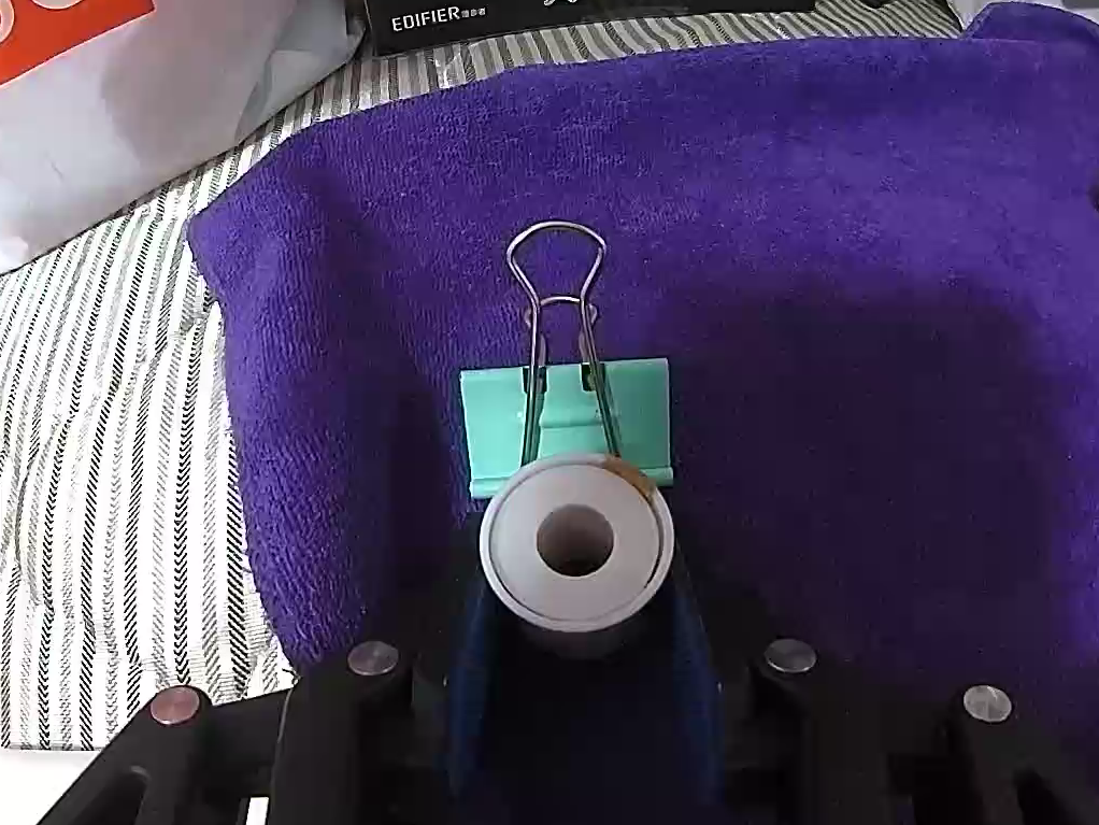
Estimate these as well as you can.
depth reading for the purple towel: 5.5 inches
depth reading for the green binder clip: 5.0 inches
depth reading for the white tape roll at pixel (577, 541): 4.2 inches
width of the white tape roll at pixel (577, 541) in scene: 1.2 inches
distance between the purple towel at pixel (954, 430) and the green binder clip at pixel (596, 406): 3.4 inches
